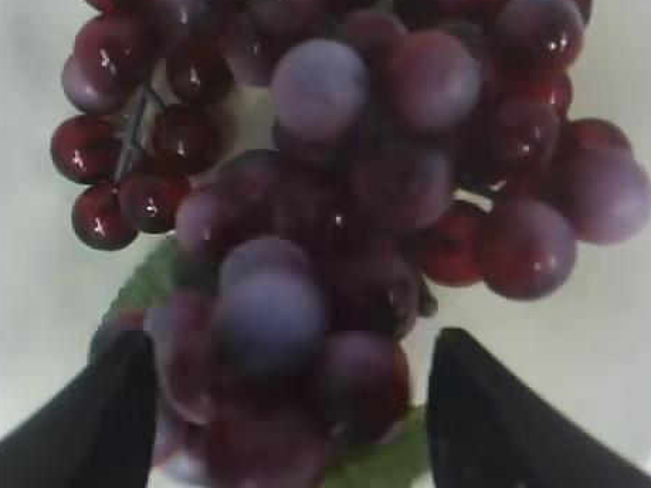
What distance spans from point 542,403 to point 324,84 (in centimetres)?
6.3

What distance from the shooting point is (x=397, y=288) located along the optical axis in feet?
0.422

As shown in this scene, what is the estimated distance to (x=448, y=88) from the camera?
4.86 inches

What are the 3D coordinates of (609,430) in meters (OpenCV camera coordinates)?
(0.087, 0.057, 0.229)

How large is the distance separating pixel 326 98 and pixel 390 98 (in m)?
0.012

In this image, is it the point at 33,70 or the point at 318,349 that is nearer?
the point at 318,349

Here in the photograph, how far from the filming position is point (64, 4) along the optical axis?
17.5 centimetres

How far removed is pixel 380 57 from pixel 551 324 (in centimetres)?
12.0

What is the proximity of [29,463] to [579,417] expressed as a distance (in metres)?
0.188

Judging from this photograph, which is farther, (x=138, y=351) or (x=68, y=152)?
(x=68, y=152)

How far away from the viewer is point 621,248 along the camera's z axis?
0.712 ft

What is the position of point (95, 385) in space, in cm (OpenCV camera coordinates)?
(-3.2, 1.9, 9.6)

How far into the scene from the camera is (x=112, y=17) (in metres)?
0.155

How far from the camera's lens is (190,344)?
12.1 centimetres

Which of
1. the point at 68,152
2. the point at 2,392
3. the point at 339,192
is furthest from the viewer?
the point at 2,392

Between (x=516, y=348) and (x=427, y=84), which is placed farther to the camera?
(x=516, y=348)

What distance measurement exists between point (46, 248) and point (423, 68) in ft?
0.394

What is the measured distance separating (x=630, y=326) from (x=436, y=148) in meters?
0.127

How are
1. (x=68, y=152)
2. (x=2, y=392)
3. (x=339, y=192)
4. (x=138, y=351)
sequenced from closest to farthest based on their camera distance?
(x=138, y=351), (x=339, y=192), (x=68, y=152), (x=2, y=392)

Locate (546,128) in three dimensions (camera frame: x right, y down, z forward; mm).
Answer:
(43, -23, 138)

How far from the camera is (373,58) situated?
0.131 metres

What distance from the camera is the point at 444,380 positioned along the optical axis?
0.111 m

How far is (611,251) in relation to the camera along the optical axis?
0.712 feet
